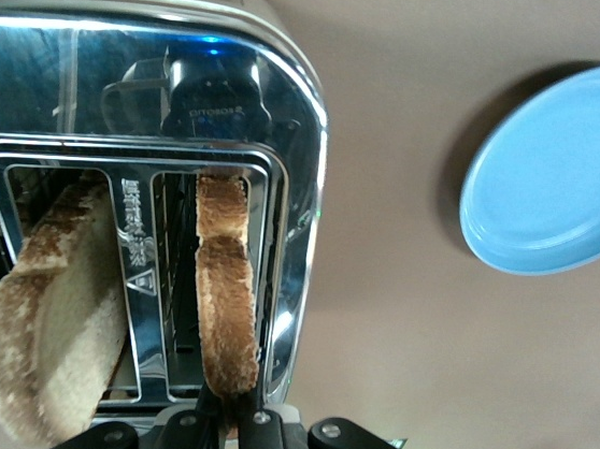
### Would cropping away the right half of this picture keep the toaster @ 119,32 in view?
yes

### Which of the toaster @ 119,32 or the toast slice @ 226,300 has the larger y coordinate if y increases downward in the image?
the toast slice

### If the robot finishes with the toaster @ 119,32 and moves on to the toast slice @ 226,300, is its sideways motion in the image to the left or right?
right

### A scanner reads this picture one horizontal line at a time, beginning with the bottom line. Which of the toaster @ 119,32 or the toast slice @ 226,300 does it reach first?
the toast slice

